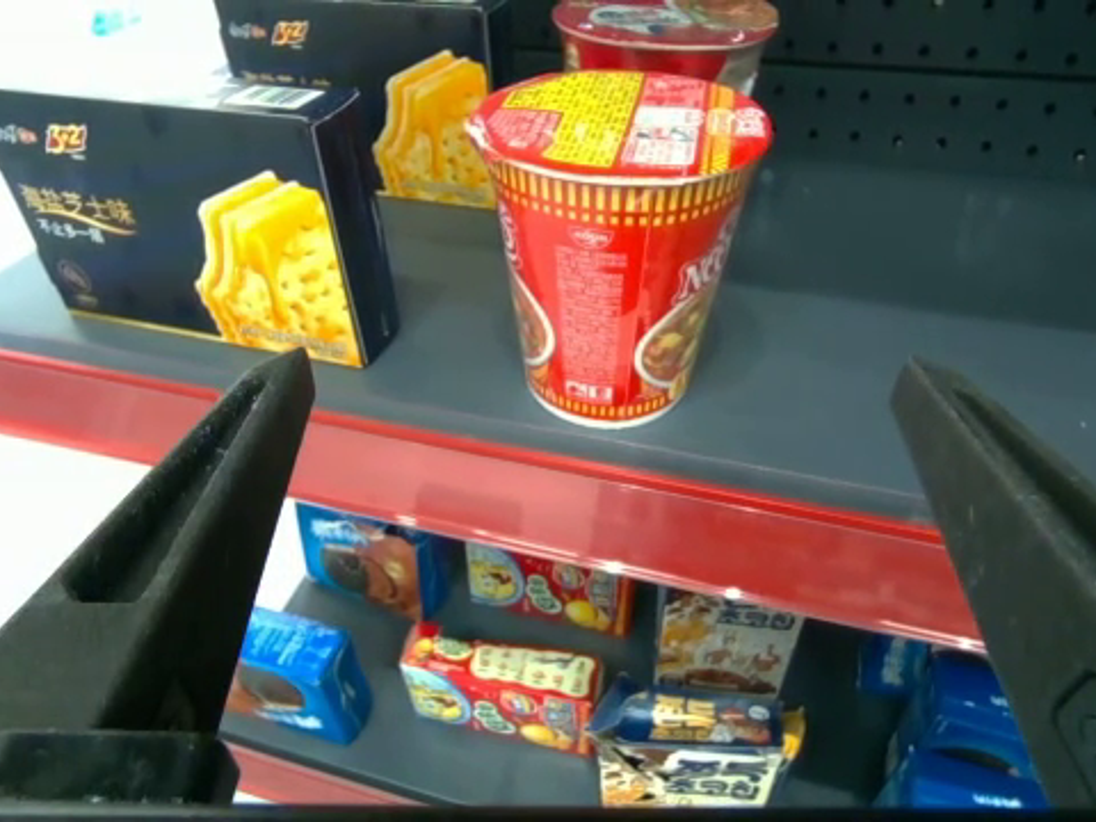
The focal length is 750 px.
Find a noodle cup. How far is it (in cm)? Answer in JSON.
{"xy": [624, 240], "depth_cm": 21.1}
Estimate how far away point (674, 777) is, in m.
0.438
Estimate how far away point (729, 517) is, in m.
0.249
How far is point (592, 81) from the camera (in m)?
0.252
